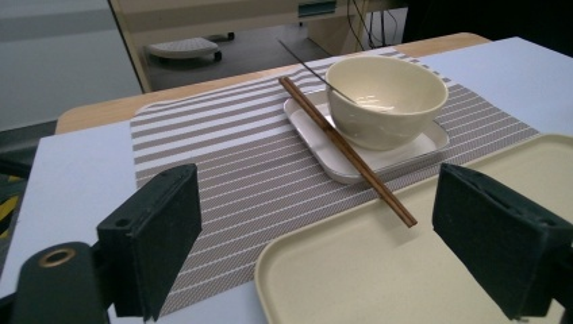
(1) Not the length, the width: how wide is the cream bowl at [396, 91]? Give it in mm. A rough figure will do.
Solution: roughly 109 mm
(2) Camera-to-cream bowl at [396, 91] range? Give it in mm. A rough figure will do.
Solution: roughly 340 mm
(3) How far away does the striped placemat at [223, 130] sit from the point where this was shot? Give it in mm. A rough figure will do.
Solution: roughly 345 mm
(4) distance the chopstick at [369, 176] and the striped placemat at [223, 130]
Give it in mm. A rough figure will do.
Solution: roughly 177 mm
